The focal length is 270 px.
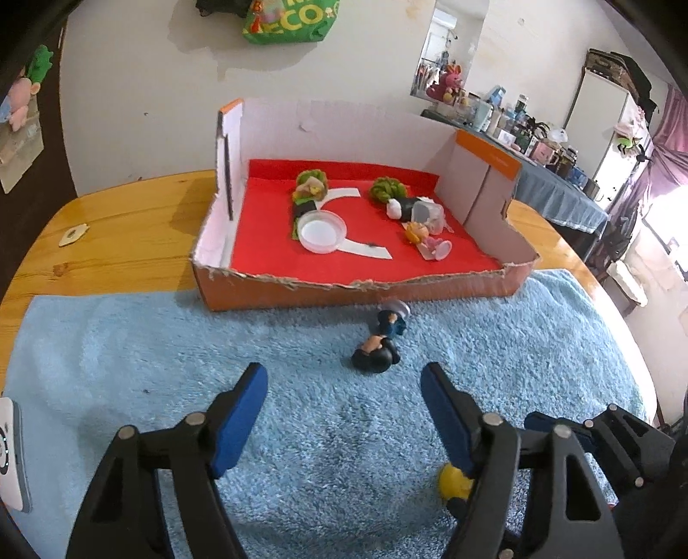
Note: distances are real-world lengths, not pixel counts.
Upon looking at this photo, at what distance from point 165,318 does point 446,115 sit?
4.491ft

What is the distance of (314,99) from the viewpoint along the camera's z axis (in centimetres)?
23.7

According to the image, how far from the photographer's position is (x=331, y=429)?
13.4 centimetres

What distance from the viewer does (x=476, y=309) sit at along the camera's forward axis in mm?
211

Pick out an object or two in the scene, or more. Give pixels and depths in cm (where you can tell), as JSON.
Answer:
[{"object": "blue towel", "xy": [172, 344], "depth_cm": 14.6}, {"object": "cluttered counter", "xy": [538, 146], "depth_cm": 91.8}, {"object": "clear round lid", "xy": [323, 232]}, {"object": "small dark figurine", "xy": [381, 344], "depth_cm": 15.7}, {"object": "small tag", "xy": [73, 234]}, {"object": "orange cardboard box", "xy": [297, 295], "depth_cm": 15.9}]

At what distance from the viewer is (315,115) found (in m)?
0.25

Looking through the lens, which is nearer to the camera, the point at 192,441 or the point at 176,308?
the point at 192,441

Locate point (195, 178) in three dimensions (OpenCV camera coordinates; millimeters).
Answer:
(-211, -169, 304)

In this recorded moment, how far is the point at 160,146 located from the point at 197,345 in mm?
1268

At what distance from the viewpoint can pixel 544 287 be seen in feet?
0.84

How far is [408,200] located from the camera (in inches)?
10.99

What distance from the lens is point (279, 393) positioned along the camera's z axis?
0.14 metres

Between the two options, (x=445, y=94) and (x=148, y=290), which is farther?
(x=445, y=94)

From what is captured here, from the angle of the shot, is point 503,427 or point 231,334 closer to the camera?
point 503,427

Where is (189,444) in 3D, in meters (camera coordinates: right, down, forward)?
(-0.045, 0.042, 0.058)

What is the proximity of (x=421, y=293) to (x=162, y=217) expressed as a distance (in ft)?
0.93

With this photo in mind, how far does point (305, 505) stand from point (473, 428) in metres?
0.09

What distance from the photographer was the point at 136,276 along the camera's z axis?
181mm
